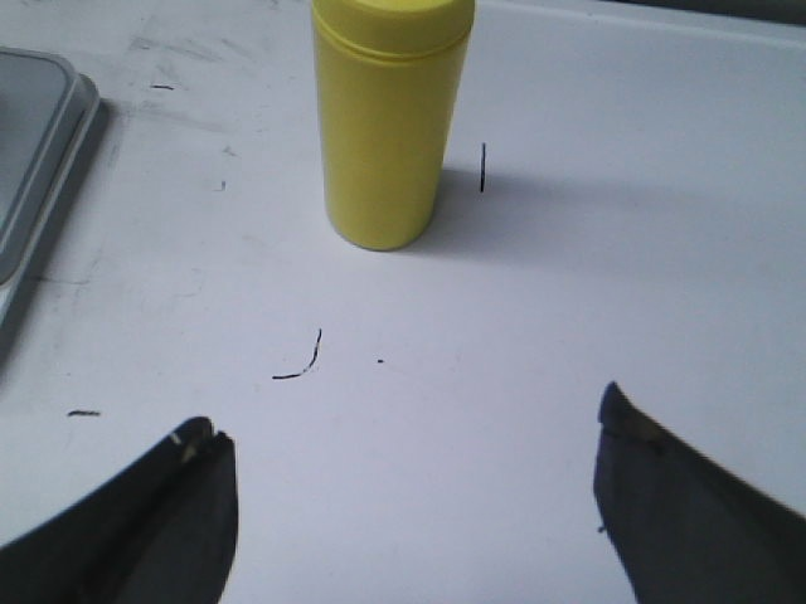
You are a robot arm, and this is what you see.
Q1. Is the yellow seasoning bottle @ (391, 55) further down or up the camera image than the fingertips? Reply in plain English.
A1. The yellow seasoning bottle @ (391, 55) is further up in the camera image.

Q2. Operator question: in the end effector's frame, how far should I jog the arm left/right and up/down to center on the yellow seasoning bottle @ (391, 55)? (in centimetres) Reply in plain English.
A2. The in-plane displacement from the gripper axis to the yellow seasoning bottle @ (391, 55) amounts to 0.7 cm to the left and 7.0 cm up.

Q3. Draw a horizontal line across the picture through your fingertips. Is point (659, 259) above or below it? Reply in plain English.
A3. In the picture, point (659, 259) is above the fingertips.

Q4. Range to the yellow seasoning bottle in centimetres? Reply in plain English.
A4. The photo places the yellow seasoning bottle at a depth of 22.0 cm.

